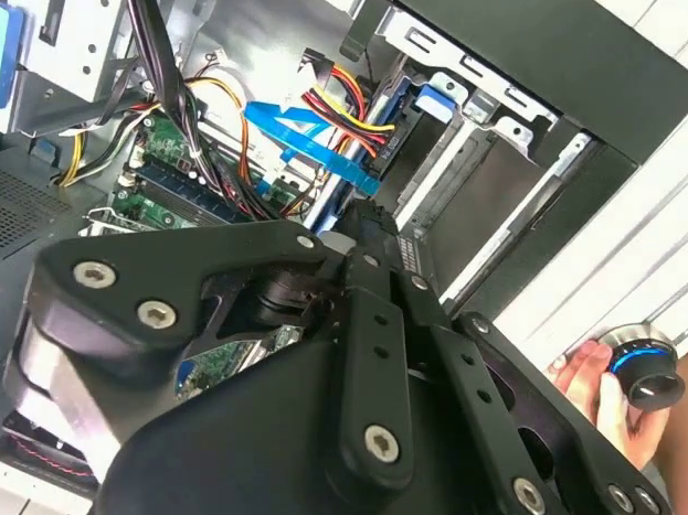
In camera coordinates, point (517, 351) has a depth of 4 in.
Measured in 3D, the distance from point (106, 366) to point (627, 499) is 4 in.
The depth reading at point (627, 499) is 3 in.
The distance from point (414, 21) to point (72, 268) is 6 in.
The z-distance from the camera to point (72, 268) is 3 in.
